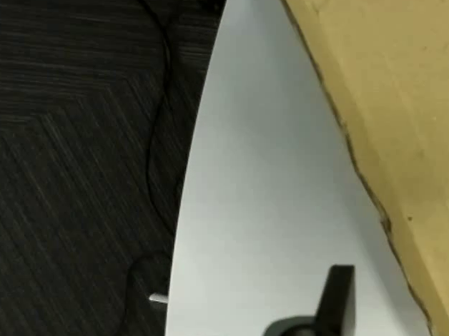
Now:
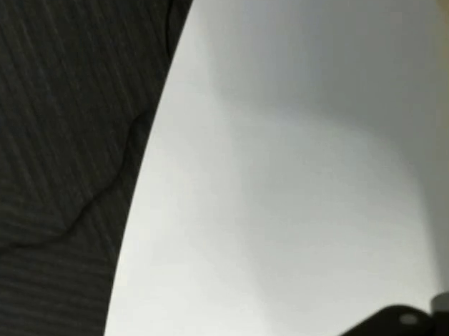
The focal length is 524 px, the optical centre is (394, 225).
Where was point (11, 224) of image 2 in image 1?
out of view
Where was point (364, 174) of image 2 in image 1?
[343, 247]
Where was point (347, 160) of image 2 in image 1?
[327, 240]
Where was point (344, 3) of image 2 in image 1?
[300, 130]
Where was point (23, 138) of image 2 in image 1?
[29, 308]
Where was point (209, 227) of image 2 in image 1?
[232, 317]
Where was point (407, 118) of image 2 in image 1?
[365, 198]
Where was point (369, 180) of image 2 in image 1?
[347, 251]
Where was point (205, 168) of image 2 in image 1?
[222, 271]
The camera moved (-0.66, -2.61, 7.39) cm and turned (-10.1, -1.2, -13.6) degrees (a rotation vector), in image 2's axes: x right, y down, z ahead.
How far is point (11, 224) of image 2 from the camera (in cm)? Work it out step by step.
Match in image 1: out of view, so can't triangulate
Depth by eye ≈ 104.6 cm
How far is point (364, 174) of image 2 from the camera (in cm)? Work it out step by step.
Match in image 1: (343, 247)
Lens distortion: small
With the camera's turn undone = (343, 247) rotated by (10.1, 1.2, 13.6) degrees = (361, 144)
Parallax in y = 144 − 174 = -30 px
Pixels from centre = 144 − 225 = -81 px
Depth = (focal length × move down − pixels from centre × move ahead) ÷ parallax = (524 × (-2.61) − (-81) × 7.39) ÷ (-30) = (-1367.64 − (-598.59)) ÷ (-30) = -769.05 ÷ (-30) = 25.6 cm
